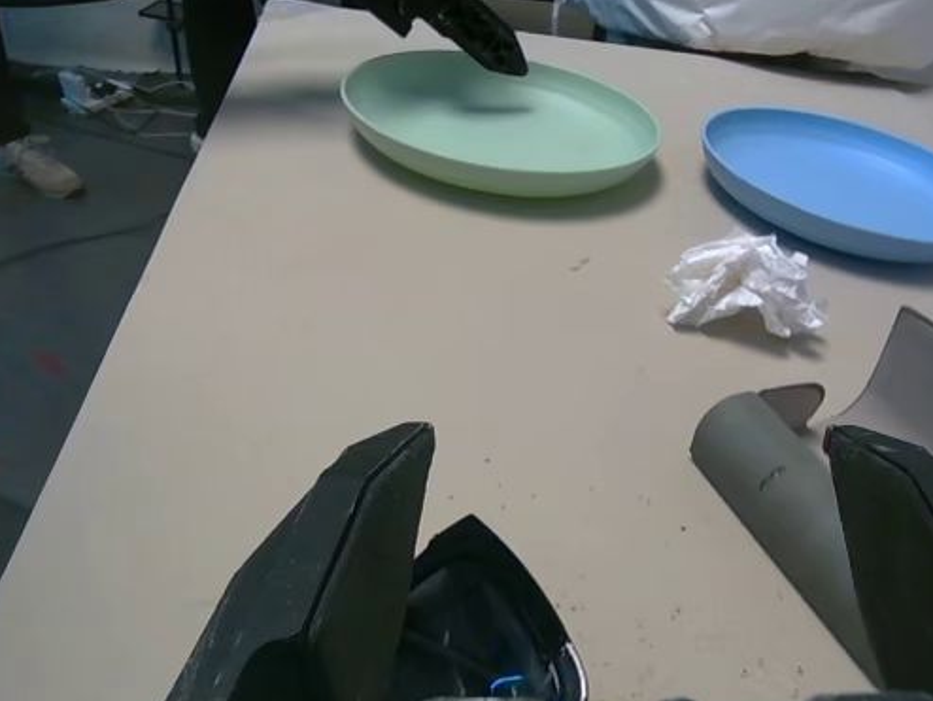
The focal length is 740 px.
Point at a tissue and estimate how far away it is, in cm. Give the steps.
Position in the image: (737, 273)
Edges: (670, 272), (805, 287)
Size in pixels = √((805 − 670)² + (287 − 272)²) = 136 px
True size ≈ 5.7 cm
Depth = focal length × true size ÷ size in pixels = 740 × 5.7 ÷ 136 = 31.0 cm
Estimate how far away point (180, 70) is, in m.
2.046
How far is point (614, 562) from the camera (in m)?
0.219
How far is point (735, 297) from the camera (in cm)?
31.1
